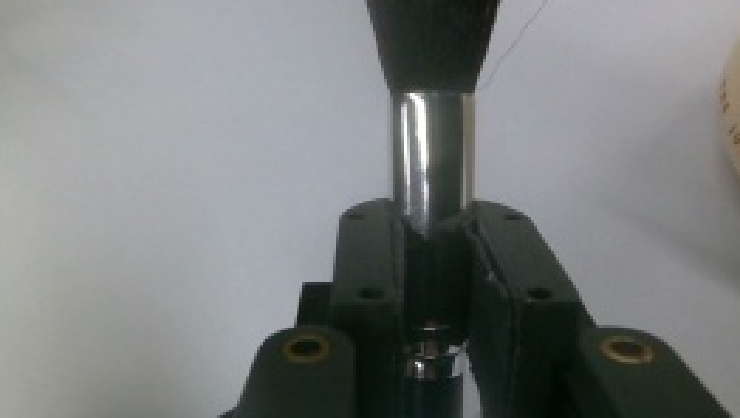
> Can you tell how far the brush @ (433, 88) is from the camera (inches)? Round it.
About 3 in
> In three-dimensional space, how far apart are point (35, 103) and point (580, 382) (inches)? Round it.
About 12 in
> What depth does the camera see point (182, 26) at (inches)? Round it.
About 12 in
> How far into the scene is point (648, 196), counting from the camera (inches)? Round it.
About 8 in
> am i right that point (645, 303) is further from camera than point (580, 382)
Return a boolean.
True
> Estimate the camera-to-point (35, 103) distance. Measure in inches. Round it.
About 12 in
